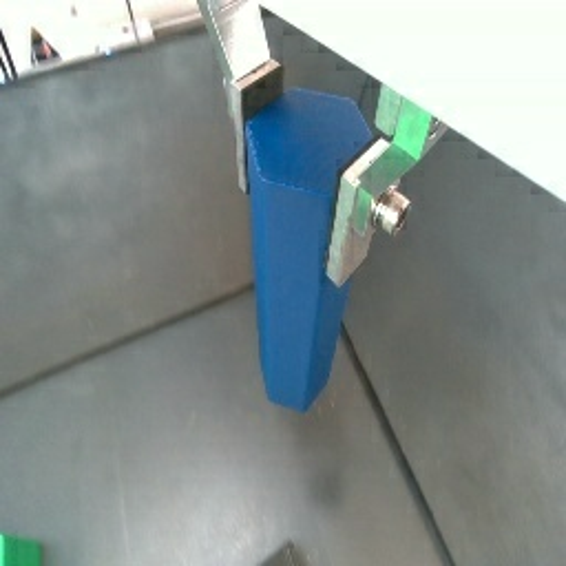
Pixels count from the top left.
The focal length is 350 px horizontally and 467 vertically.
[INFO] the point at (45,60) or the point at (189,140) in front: the point at (189,140)
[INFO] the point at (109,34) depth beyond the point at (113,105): 32.4 centimetres
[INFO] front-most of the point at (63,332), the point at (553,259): the point at (553,259)
